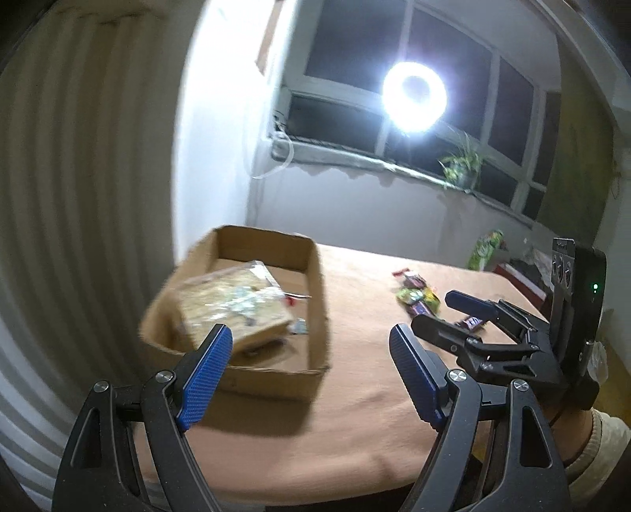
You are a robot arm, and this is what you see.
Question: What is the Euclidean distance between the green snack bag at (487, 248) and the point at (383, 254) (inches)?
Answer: 22.5 inches.

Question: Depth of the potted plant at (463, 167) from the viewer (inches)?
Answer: 33.5 inches.

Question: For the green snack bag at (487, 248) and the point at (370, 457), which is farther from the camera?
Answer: The green snack bag at (487, 248).

